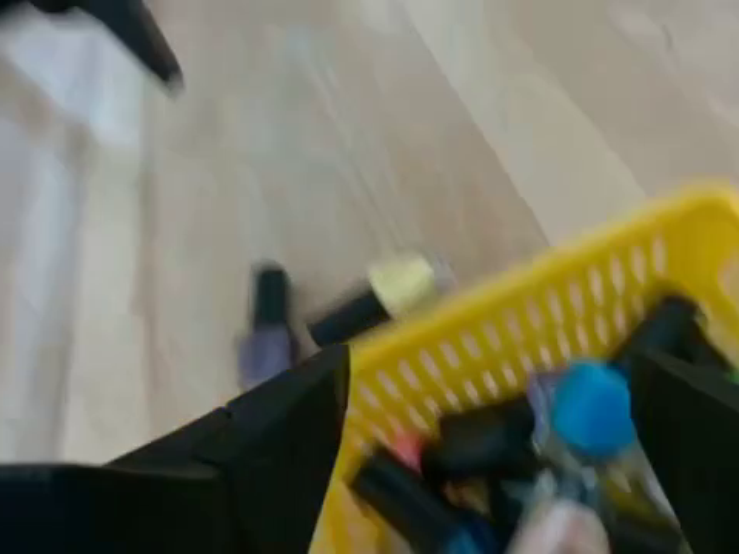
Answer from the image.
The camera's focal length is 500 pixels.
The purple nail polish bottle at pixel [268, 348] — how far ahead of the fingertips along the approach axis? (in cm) About 8.2cm
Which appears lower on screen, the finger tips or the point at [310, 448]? The point at [310, 448]
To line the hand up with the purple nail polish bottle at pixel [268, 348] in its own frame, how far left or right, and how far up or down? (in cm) 7.9cm left, 4.1cm down
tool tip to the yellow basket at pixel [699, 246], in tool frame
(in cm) 6.6cm right, 1.4cm up, 4.3cm forward
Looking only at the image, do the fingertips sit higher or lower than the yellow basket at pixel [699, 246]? Lower
